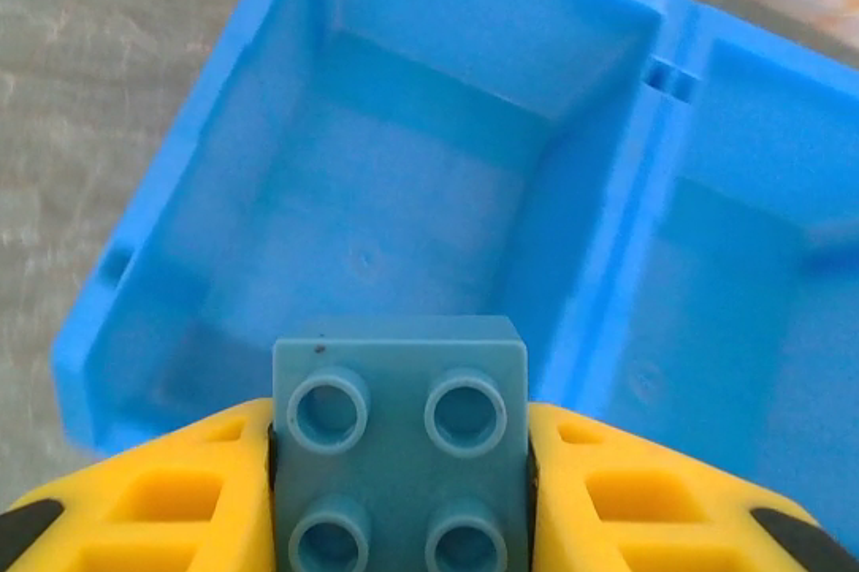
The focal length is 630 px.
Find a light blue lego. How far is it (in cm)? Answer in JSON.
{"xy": [400, 427], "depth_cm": 7.2}
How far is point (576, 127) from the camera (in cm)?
28.7
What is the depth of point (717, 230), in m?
0.330
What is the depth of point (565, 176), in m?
0.268
